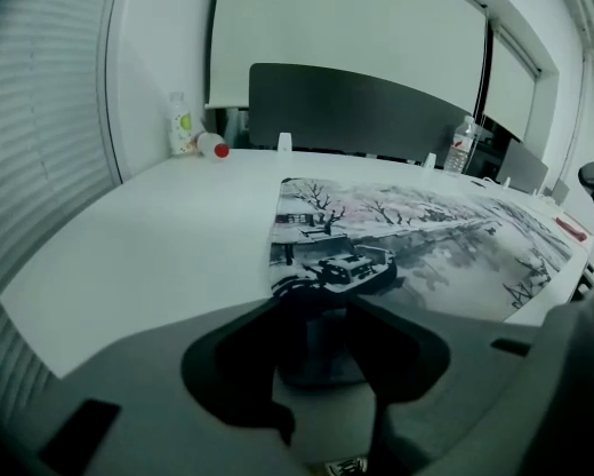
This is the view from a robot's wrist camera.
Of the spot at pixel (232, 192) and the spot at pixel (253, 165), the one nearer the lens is the spot at pixel (232, 192).
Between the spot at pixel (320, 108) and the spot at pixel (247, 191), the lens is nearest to the spot at pixel (247, 191).
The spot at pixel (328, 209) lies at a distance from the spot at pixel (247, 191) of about 12.7 centimetres.
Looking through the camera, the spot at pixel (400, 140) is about 44.9 centimetres away.
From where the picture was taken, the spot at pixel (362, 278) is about 13.6 centimetres away.
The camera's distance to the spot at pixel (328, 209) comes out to 22.0 centimetres.
